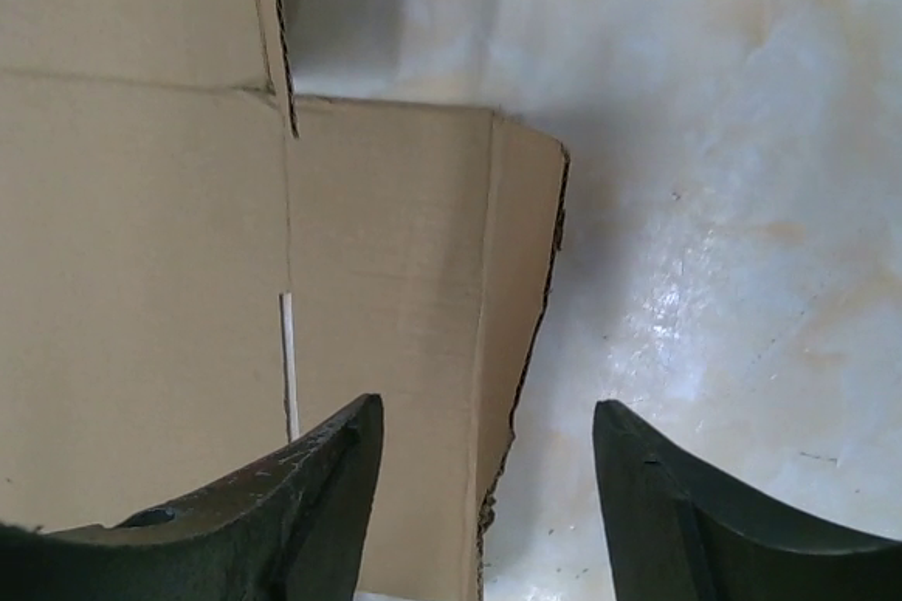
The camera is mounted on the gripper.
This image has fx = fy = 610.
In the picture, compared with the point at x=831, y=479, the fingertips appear higher.
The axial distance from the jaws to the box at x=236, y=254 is 59 mm.
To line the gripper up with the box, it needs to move 77 mm to the left.
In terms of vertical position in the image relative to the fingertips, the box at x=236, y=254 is further up.
